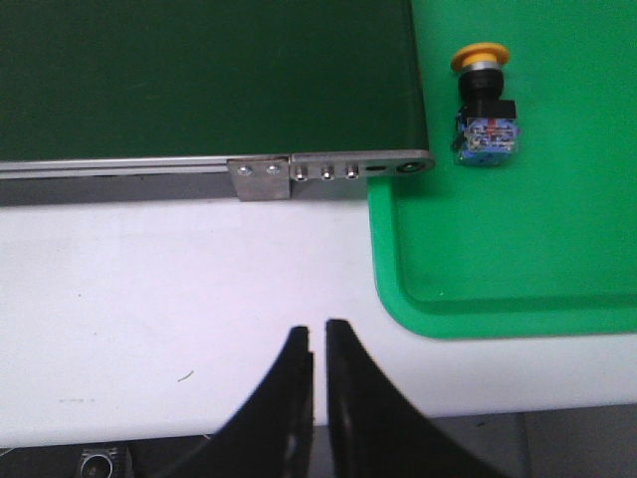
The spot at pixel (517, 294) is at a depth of 31 cm.
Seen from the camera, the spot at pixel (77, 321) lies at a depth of 29 cm.
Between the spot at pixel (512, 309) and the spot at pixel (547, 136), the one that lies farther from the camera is the spot at pixel (547, 136).
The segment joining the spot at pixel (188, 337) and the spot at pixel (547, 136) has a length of 27 cm.
